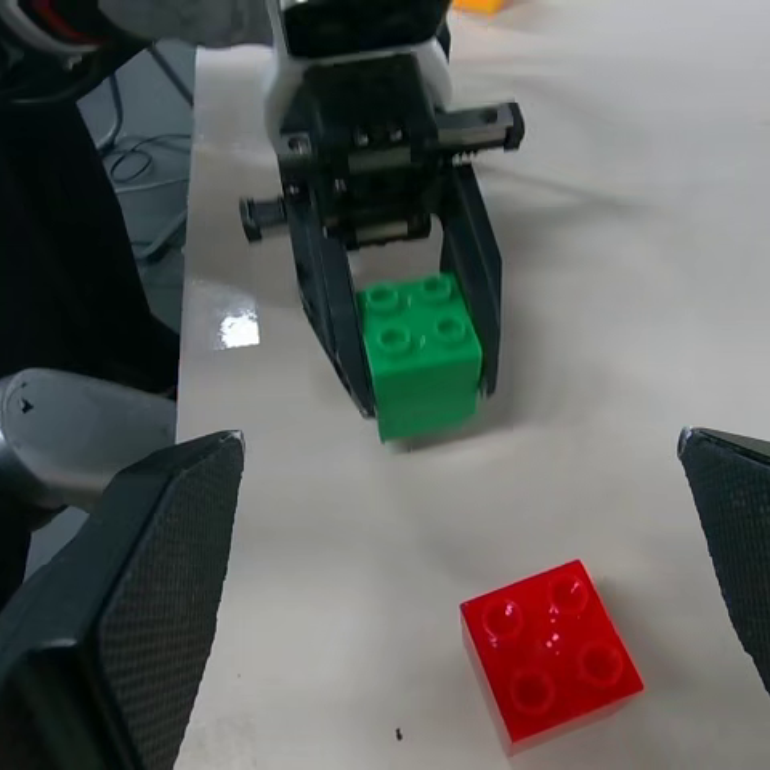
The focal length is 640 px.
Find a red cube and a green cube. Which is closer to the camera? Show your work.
Red cube: pixel (551, 650), depth ≈ 13.3 cm
Green cube: pixel (421, 352), depth ≈ 17.0 cm
Comparison: 13.3 < 17.0
Answer: red cube
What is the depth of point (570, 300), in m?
0.233
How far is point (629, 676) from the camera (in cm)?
12.9
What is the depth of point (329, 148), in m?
0.181
